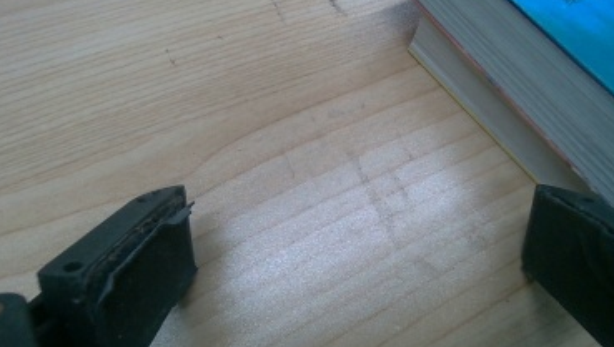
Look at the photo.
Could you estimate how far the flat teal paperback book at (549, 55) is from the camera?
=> Approx. 8.2 centimeters
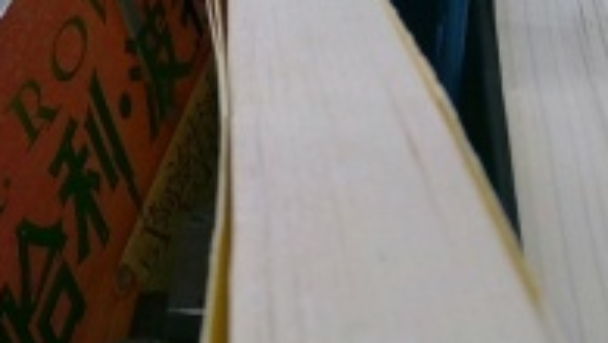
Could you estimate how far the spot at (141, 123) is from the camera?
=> Approx. 12.9 centimeters
